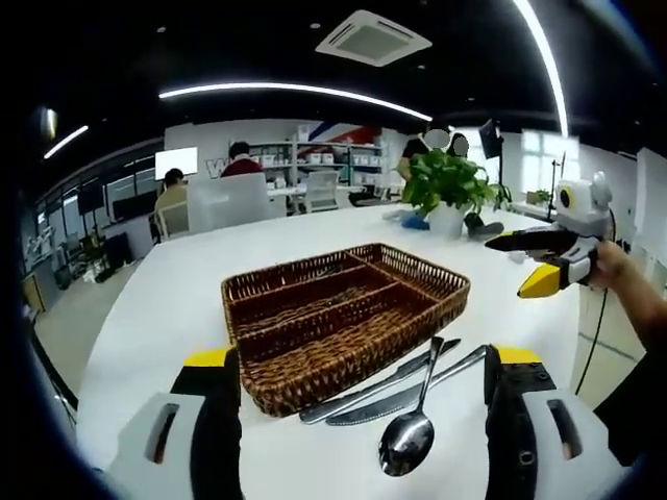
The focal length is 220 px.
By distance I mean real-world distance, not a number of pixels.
Q: Please give distance of pixel (217,170) from pixel (342,151). Tell me briefly.
A: As the crow flies, pixel (217,170) to pixel (342,151) is 8.3 feet.
Q: How far away from the viewer does pixel (515,330) sit? Use a full sentence.
A: Relative to the camera, pixel (515,330) sits at a depth of 0.9 feet.
Q: Report the depth difference of pixel (322,130) with respect to pixel (487,183). Use a full sentence.
A: The distance from the camera to pixel (322,130) exceeds that to pixel (487,183) by 11.1 feet.
